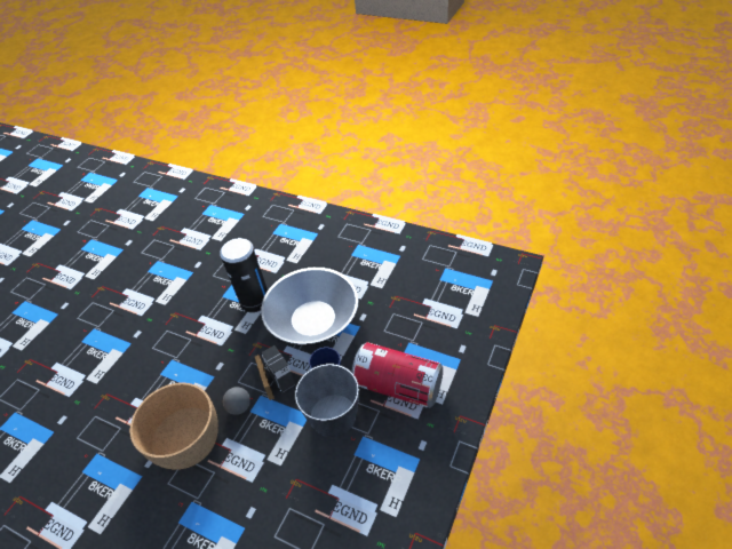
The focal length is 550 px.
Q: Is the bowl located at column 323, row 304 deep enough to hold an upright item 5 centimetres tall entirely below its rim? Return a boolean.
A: False
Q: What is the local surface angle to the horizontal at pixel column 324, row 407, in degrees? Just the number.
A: 0
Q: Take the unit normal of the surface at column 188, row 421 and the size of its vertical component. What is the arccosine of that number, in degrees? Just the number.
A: 0
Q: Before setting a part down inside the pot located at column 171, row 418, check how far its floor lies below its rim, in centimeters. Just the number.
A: 5
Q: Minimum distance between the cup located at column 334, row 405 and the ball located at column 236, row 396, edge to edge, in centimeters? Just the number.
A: 9
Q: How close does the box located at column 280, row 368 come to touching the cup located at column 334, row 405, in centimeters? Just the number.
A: 4
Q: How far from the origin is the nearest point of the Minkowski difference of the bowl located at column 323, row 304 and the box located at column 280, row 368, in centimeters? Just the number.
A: 2
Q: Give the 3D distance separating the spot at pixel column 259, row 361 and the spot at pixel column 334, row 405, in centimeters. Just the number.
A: 13
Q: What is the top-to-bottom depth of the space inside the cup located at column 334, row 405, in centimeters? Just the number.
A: 7
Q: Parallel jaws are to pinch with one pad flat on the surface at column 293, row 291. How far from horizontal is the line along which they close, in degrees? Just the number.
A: 46
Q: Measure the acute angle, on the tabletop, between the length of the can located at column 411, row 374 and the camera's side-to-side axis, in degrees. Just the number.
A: 22
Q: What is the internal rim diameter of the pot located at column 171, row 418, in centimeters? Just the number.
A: 11
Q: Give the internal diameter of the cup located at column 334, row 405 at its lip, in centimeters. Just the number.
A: 8
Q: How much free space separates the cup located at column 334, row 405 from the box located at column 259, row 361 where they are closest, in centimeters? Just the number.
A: 6
